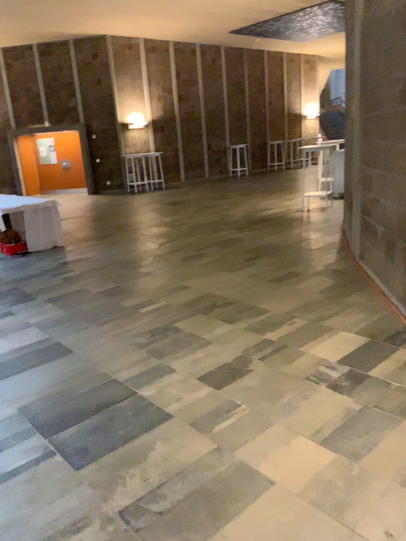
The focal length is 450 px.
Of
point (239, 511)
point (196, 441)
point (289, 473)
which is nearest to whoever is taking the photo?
point (239, 511)

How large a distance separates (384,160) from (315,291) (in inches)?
51.8

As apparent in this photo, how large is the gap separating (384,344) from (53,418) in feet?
7.28

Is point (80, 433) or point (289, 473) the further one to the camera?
point (80, 433)

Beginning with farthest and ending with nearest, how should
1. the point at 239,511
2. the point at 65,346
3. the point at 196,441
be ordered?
the point at 65,346 → the point at 196,441 → the point at 239,511

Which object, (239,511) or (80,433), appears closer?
(239,511)

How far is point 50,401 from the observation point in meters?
2.76

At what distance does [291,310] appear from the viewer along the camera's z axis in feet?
12.7

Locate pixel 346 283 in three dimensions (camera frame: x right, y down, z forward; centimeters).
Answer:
(142, 18, 443)

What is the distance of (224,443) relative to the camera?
7.40ft

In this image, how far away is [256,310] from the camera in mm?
3941

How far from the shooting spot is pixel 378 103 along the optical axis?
3.81 meters

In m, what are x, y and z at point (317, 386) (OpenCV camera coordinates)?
(0.69, 0.73, 2.69)

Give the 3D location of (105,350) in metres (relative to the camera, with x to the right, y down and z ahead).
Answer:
(-0.72, 0.65, 3.38)

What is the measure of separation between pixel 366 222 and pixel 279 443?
2853 millimetres

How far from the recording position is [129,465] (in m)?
2.15

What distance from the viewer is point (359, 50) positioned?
14.5 feet

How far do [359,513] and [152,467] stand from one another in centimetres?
93

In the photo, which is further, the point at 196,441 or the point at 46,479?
the point at 196,441

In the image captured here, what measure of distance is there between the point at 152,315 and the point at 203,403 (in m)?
1.50

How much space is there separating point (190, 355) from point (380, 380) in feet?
4.15

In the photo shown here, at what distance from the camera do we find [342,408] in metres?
2.47

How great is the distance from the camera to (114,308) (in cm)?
422
